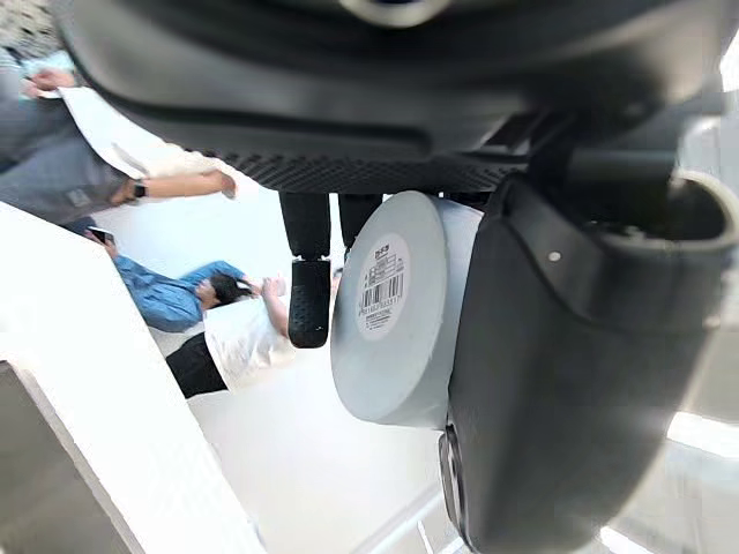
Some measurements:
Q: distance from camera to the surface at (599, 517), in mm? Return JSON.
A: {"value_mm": 60}
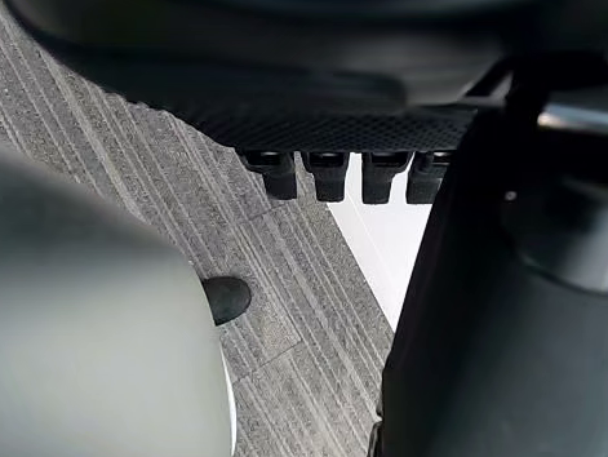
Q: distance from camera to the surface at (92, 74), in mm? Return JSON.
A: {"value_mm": 56}
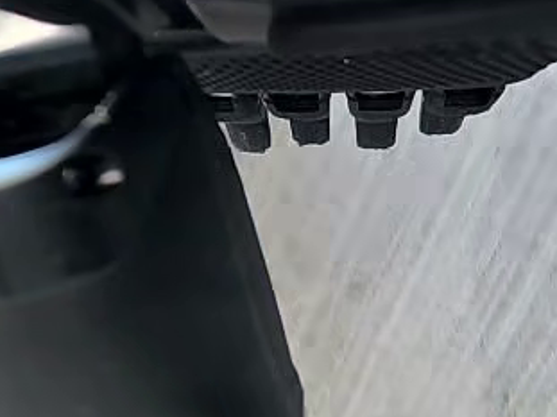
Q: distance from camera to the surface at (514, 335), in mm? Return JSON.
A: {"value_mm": 640}
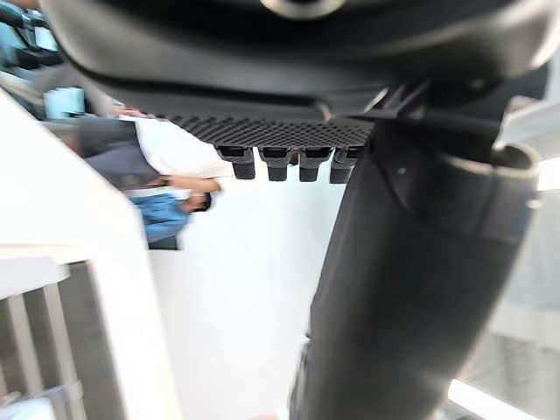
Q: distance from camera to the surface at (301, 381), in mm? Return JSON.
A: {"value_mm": 77}
